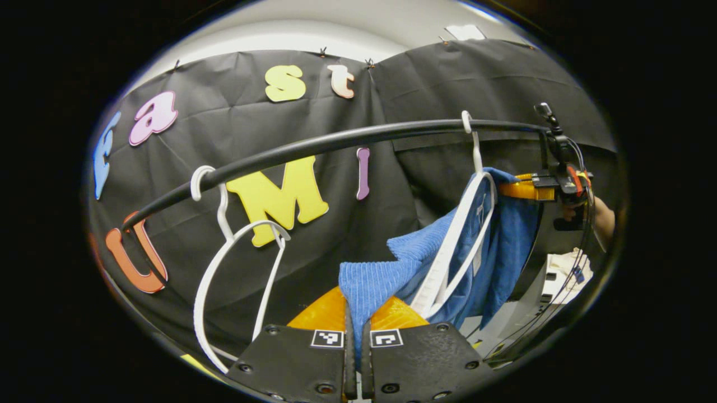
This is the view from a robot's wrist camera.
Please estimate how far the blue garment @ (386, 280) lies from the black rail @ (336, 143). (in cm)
~13.2 cm
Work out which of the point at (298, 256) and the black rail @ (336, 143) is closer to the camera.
The black rail @ (336, 143)
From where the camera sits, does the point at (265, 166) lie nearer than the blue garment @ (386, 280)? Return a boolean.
False
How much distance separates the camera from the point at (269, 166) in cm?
~14.2 cm
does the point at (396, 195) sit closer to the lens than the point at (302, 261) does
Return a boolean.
False
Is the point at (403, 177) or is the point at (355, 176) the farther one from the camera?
The point at (403, 177)
